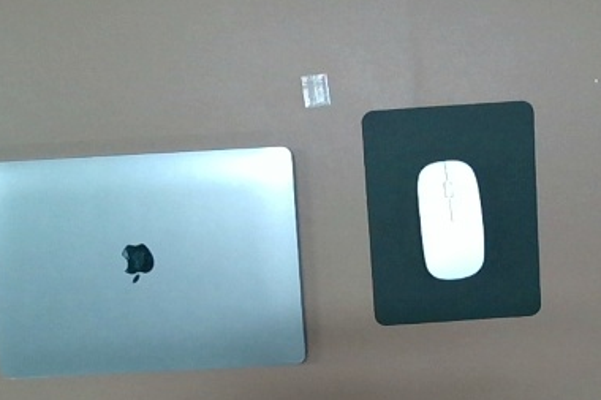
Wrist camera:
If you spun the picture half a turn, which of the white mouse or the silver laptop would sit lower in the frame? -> the white mouse
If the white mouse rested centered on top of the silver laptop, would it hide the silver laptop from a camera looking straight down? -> no
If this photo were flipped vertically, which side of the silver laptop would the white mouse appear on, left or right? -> right
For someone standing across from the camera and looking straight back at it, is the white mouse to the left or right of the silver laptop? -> left
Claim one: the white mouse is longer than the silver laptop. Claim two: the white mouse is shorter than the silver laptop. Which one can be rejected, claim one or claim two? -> claim one
